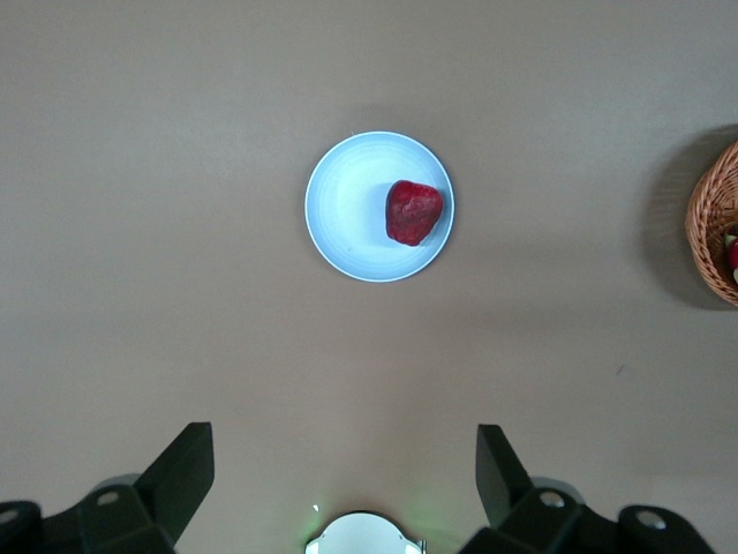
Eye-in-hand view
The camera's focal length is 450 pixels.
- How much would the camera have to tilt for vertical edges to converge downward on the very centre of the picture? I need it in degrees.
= 12
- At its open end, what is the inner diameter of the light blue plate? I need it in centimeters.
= 18.8
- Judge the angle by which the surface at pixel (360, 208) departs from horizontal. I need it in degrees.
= 0
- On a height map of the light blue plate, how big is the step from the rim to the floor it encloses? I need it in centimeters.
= 1.9
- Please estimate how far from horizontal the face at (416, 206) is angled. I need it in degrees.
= 9
